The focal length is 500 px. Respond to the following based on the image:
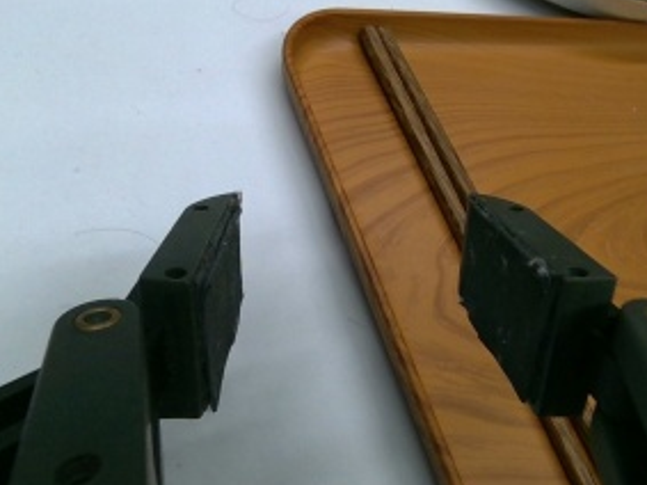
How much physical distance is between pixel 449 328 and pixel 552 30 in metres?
0.180

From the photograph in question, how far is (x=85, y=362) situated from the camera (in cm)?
6.2

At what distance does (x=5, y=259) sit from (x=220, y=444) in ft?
0.229

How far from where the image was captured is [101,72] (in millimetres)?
160

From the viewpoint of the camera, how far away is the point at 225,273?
0.089 metres

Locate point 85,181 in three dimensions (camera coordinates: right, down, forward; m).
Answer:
(-0.067, -0.017, 0.139)

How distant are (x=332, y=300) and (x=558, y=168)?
0.116m

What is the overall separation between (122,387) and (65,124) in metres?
0.115

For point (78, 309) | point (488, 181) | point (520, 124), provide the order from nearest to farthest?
point (78, 309) → point (488, 181) → point (520, 124)

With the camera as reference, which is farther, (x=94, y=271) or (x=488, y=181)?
(x=488, y=181)

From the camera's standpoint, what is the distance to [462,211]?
16.9cm

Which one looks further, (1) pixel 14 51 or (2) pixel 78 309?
(1) pixel 14 51

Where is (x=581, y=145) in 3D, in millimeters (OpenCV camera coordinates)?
(111, -42, 212)

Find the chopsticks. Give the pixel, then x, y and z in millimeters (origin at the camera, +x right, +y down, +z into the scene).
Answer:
(412, 120), at (33, -46, 184)

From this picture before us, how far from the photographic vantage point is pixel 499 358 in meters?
0.092

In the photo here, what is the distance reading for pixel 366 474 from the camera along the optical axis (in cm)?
12.4

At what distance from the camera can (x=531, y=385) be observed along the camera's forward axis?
82 millimetres

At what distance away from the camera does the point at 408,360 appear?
0.129 m
